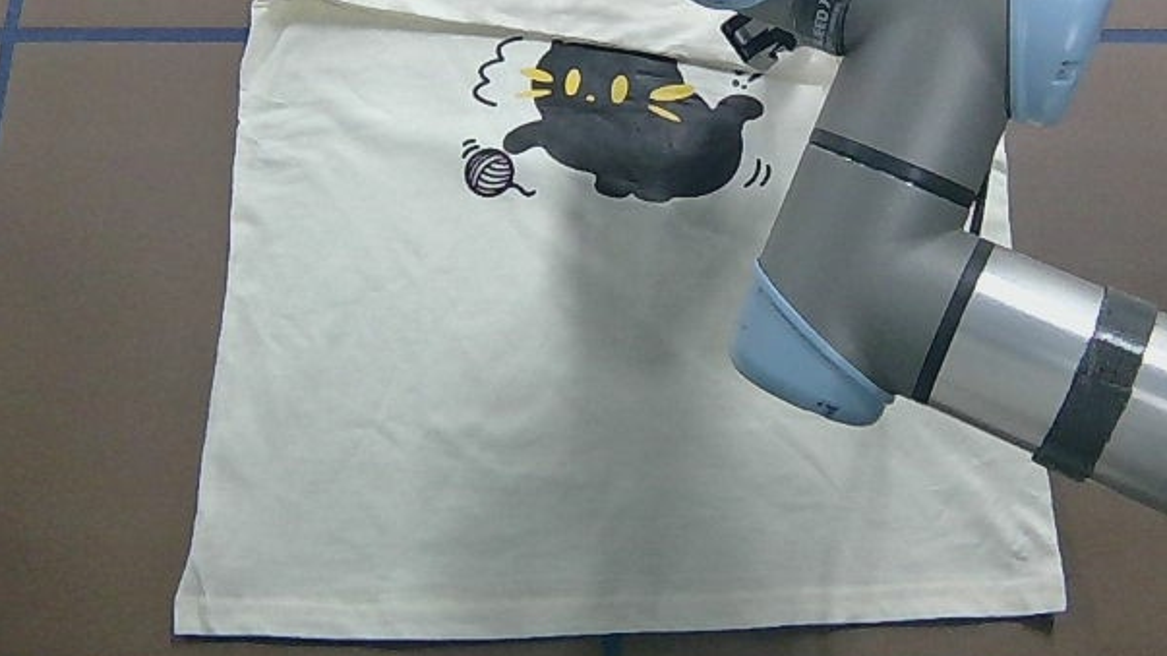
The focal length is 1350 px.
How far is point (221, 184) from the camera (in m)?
0.86
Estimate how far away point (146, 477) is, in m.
0.79
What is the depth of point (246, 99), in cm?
87.9
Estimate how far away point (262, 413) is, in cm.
80.3
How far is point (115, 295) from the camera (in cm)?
83.0
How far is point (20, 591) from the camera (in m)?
0.77
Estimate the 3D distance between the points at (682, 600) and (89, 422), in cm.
36.4
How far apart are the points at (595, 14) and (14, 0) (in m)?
0.39
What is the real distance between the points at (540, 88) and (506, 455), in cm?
23.9
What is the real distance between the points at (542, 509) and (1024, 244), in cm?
34.1
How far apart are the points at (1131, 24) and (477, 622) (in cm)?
56.7
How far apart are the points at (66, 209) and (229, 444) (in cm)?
19.2
